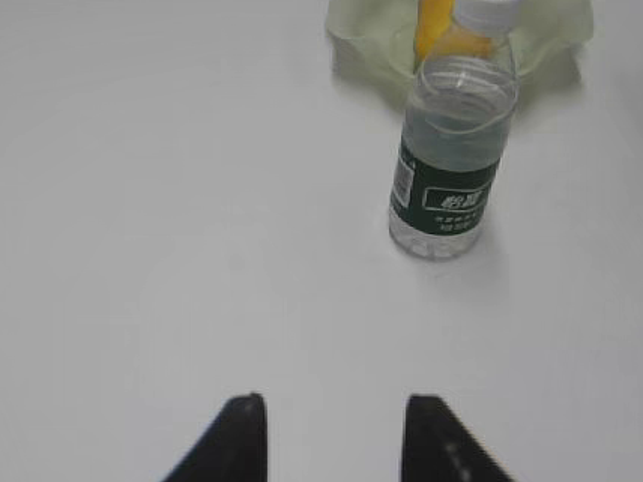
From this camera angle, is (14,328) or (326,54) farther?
(326,54)

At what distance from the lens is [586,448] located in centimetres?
37.4

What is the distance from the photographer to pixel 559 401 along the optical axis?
1.283ft

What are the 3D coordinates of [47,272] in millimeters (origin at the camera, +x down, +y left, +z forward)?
(19, 162, 438)

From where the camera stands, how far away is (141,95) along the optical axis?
1.831ft

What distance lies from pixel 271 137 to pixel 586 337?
0.251m

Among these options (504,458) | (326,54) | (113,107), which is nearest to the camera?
(504,458)

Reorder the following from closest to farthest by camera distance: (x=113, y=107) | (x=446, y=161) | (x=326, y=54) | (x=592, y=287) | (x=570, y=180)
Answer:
1. (x=446, y=161)
2. (x=592, y=287)
3. (x=570, y=180)
4. (x=113, y=107)
5. (x=326, y=54)

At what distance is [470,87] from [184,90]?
265 mm

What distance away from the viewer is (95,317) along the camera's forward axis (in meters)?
0.417

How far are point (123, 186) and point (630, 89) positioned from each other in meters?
0.393

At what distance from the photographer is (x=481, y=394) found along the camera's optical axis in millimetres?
392

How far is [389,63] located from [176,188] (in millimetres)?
180

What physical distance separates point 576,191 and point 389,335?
0.181 m

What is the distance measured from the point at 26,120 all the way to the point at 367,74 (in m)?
0.257

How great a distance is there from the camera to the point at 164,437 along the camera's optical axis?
0.369 meters

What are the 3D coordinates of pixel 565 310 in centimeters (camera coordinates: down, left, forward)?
(4.0, -14.2, 43.3)

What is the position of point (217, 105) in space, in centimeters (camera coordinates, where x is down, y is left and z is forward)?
(-10.1, 7.8, 55.3)

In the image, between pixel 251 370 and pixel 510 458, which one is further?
pixel 251 370

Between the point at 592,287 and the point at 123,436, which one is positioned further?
the point at 592,287

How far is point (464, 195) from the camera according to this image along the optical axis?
41.1cm

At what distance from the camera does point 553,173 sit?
1.689 feet

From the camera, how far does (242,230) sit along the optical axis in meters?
0.467
